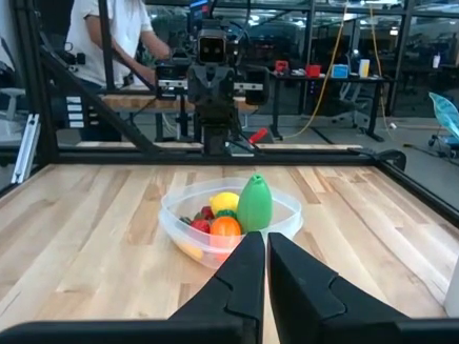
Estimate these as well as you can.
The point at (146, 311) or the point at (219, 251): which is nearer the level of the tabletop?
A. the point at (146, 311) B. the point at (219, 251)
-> A
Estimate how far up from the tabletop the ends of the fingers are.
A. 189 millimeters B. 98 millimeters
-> A
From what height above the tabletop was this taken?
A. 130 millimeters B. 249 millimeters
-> B
